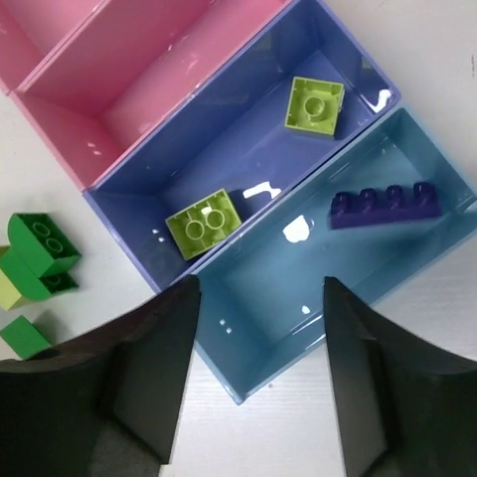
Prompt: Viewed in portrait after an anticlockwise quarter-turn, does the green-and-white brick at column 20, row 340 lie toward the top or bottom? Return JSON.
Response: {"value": "bottom"}

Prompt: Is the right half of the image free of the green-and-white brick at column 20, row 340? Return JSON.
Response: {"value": "yes"}

